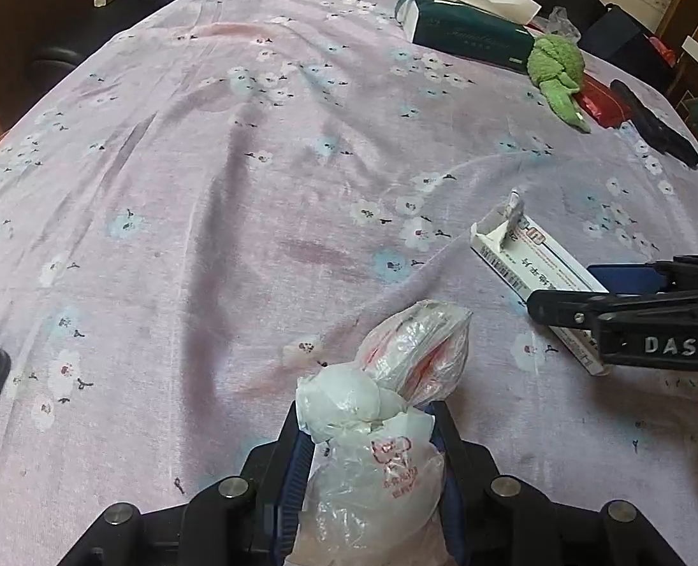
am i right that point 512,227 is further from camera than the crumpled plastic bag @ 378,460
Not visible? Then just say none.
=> Yes.
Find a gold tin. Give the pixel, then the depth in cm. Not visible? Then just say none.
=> none
